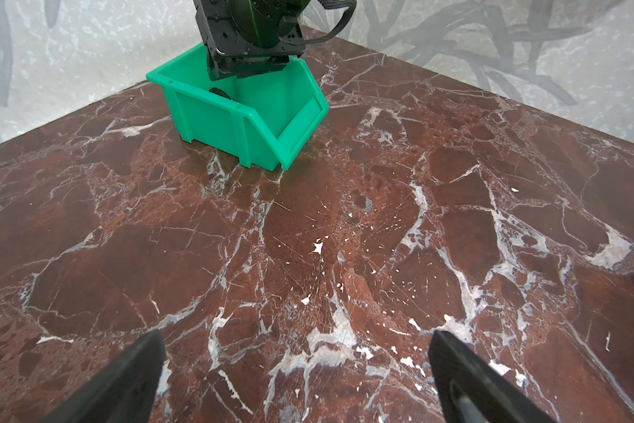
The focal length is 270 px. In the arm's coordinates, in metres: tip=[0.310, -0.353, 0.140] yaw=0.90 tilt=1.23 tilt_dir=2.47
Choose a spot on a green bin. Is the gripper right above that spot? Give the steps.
Green bin: at (259, 126)
Where the gripper would land: (294, 410)
Error right in the image ≈ -0.034 m
Error up in the image ≈ 0.203 m
Image right, in the arm's axes = (cos(yaw), sin(yaw)) = (cos(0.90), sin(0.90)) = (0.622, 0.783)
Image up, in the arm's axes = (-sin(yaw), cos(yaw)) = (-0.783, 0.622)
Move = error right × image right + error up × image up = -0.034 × (0.622, 0.783) + 0.203 × (-0.783, 0.622) = (-0.180, 0.100) m
New position = tip + move = (0.310, -0.353) + (-0.180, 0.100) = (0.130, -0.253) m
Length of the move = √((-0.180)² + 0.100²) = 0.206 m
Lined up (within 0.02 m)? 0.206 ≥ 0.02, so no
